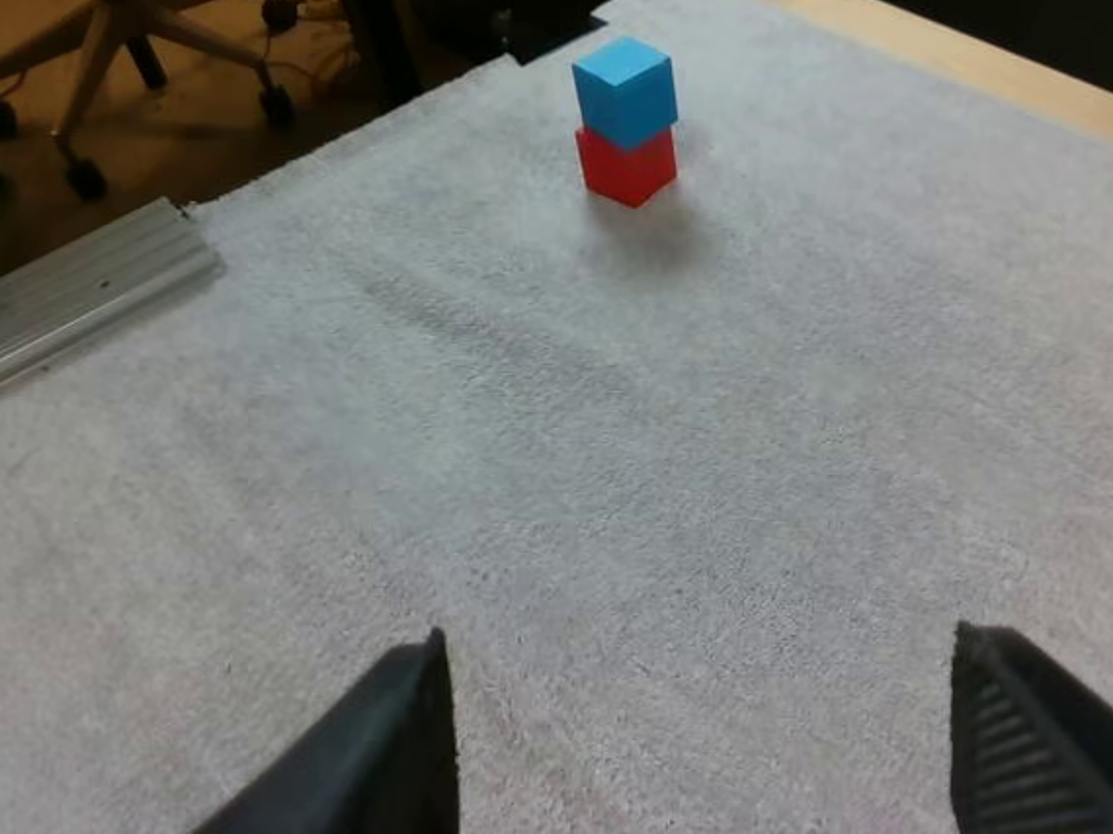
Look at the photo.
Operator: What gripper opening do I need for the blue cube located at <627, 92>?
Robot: 5.1 centimeters
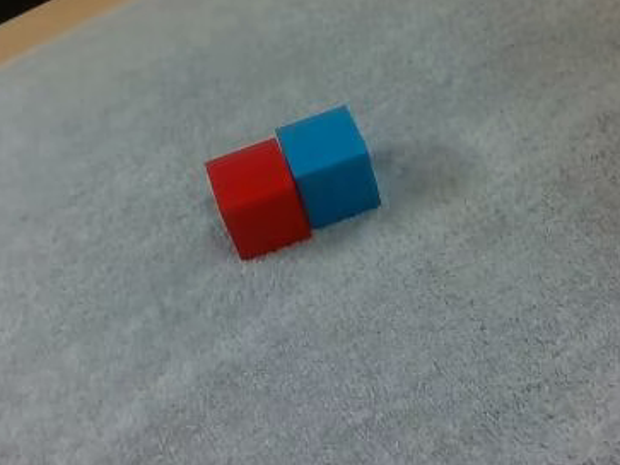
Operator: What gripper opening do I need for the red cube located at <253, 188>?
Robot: 3.8 centimeters
